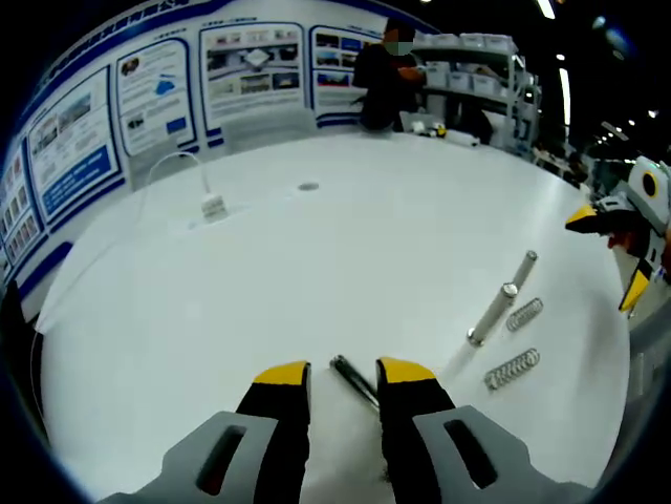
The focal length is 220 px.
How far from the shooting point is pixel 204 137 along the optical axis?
4.675ft

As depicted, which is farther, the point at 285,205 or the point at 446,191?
the point at 446,191

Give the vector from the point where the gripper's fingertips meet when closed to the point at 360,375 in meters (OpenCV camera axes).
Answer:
(0.010, 0.015, 0.009)

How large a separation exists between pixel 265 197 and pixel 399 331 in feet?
1.00

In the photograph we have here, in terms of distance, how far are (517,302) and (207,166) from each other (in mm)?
875

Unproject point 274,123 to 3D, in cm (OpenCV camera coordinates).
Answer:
(-28.1, -58.2, 81.2)

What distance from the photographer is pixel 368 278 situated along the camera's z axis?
203 mm

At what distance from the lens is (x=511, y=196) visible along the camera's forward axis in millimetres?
393

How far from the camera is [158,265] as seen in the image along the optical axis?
0.22 m

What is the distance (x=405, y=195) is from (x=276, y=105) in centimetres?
190.6

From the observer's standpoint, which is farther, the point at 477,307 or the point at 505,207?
the point at 505,207

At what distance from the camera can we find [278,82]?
1.48 m

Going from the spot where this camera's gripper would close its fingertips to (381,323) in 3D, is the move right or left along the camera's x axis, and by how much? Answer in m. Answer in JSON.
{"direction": "right", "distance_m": 0.029}

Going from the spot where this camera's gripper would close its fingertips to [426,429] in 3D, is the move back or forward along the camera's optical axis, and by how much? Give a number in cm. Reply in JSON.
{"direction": "back", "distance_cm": 6.8}

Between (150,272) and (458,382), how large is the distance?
0.34 m

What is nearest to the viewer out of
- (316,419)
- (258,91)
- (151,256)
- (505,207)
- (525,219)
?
(316,419)

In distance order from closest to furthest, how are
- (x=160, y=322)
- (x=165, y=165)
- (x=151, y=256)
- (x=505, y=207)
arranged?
1. (x=160, y=322)
2. (x=151, y=256)
3. (x=505, y=207)
4. (x=165, y=165)

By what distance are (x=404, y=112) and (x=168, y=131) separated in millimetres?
1808

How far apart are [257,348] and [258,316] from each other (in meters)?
0.03

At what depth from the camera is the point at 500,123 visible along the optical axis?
1.50m

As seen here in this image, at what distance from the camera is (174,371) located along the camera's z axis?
0.399 ft

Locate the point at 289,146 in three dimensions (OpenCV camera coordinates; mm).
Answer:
(-183, -414, 744)

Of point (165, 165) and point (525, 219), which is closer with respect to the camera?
point (525, 219)

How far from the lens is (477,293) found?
18.2 centimetres

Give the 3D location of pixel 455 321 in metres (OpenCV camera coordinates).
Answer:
(0.096, 0.053, 0.160)

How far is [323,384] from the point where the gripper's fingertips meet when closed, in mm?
29

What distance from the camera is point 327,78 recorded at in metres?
1.66
